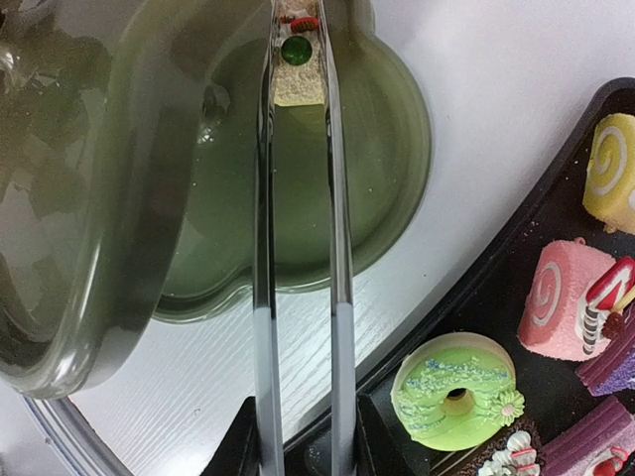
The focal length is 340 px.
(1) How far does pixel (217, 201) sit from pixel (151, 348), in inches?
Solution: 5.2
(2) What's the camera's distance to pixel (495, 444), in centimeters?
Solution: 14.1
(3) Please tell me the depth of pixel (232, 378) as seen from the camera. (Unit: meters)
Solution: 0.219
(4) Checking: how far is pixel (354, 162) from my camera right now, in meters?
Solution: 0.184
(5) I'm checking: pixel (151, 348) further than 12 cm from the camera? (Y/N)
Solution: Y
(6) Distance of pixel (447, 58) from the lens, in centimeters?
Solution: 16.8
